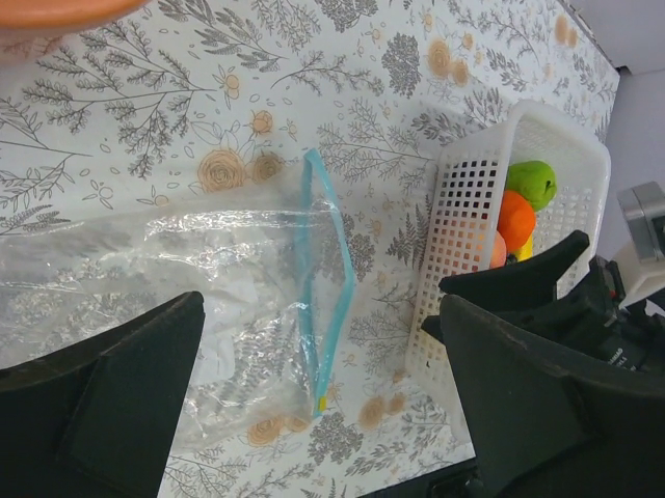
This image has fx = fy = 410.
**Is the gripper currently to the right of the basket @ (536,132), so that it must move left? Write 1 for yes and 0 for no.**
0

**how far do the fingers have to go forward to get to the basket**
about 30.2 centimetres

